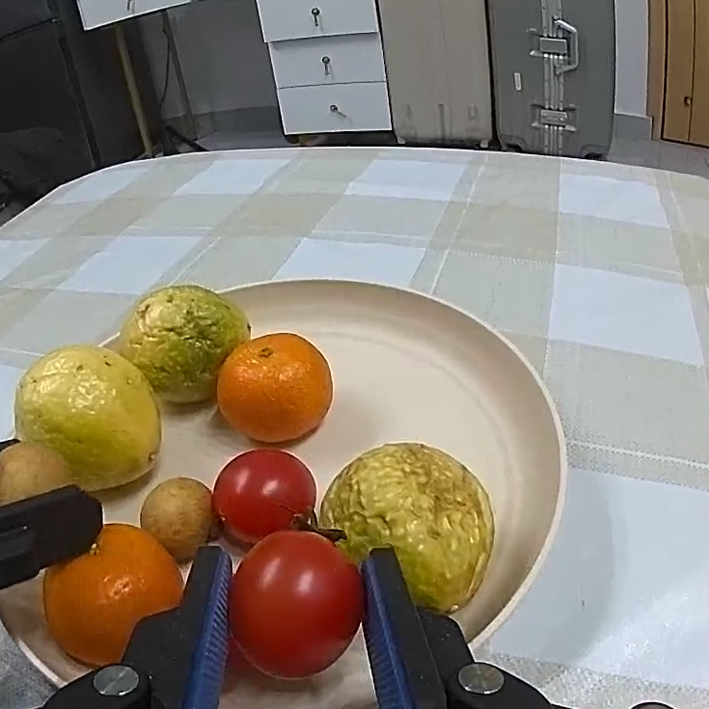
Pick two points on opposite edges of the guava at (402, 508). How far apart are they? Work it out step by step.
Physical span ≈ 4.6 cm
Endpoints: (342, 468), (487, 565)
Span in the image = √((487 - 342)² + (565 - 468)²) = 174 px
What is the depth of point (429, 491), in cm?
14.5
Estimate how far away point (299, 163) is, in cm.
48.1
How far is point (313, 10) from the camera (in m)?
1.362
